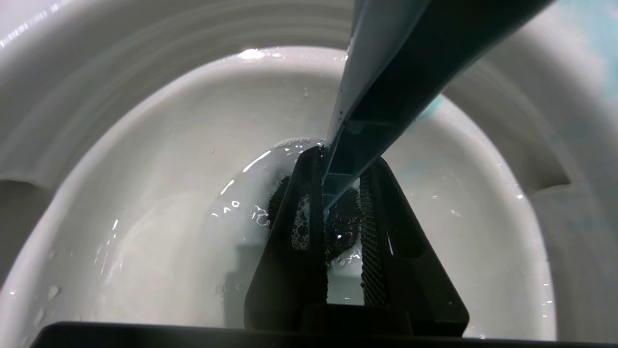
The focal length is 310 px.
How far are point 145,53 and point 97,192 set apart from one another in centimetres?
8.4

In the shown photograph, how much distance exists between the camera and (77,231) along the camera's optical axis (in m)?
0.176

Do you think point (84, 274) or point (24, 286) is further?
point (84, 274)

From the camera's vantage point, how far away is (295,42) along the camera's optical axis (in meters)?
0.194

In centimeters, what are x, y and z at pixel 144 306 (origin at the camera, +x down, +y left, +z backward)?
(9.0, 11.3, -21.0)

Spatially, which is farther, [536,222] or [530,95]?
[536,222]

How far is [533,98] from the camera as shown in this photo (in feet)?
0.497

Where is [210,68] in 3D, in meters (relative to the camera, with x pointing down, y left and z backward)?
(-0.063, 0.062, -0.191)

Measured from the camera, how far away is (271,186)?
0.834ft

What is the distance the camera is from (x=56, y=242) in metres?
0.167

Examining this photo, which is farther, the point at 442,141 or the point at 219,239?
the point at 219,239

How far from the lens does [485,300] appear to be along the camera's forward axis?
0.627 feet

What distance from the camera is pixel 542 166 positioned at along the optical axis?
0.549 feet

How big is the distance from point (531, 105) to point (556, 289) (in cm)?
9.8

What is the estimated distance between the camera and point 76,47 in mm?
133

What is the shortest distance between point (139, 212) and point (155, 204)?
0.011m

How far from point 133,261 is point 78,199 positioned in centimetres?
5.6
